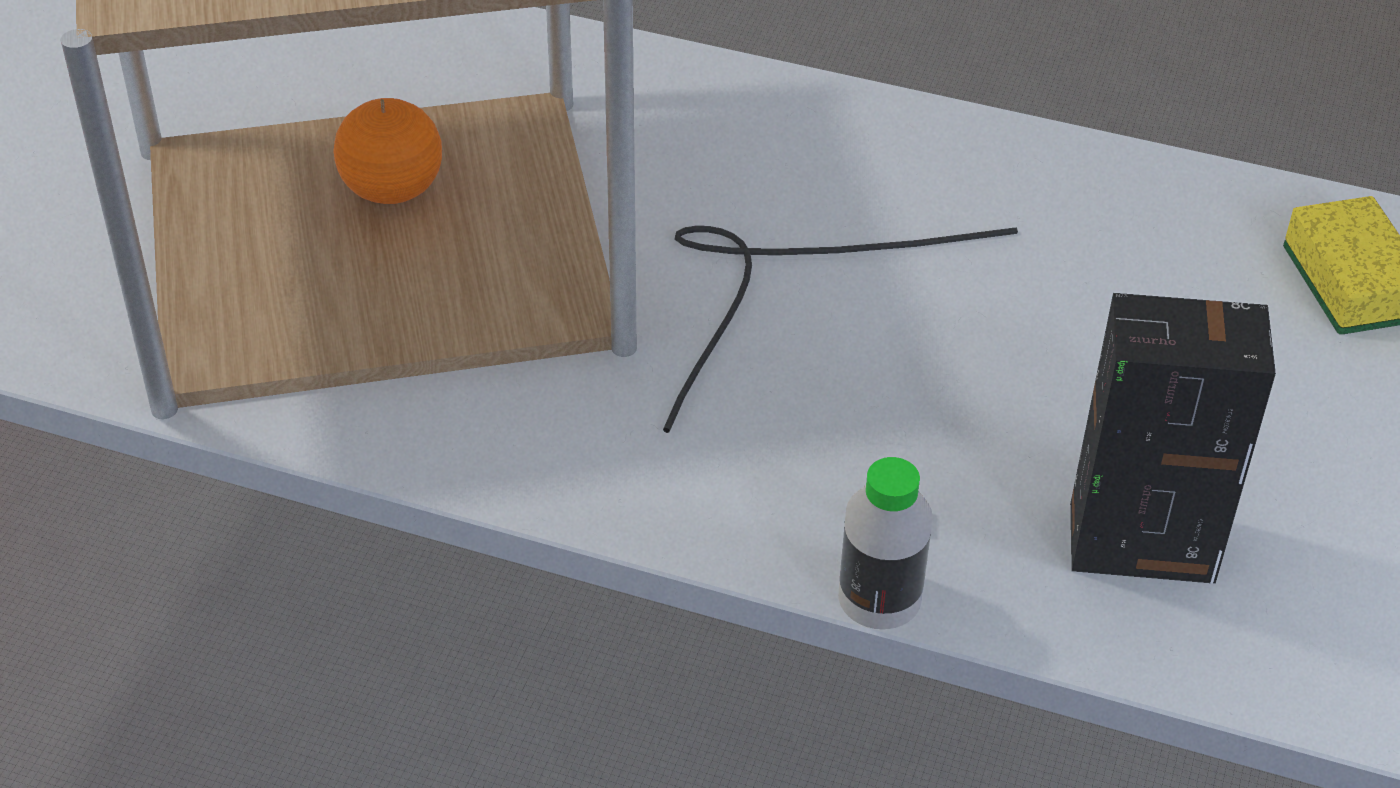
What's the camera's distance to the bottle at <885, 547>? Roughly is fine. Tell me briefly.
The depth of the bottle at <885, 547> is 4 ft.
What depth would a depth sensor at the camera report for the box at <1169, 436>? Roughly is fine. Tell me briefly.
From the viewpoint of this photo, the box at <1169, 436> is 4 ft away.
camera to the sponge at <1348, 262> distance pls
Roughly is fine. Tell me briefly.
The depth of the sponge at <1348, 262> is 5 ft.
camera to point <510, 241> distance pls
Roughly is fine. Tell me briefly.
Point <510, 241> sits 5 ft from the camera.
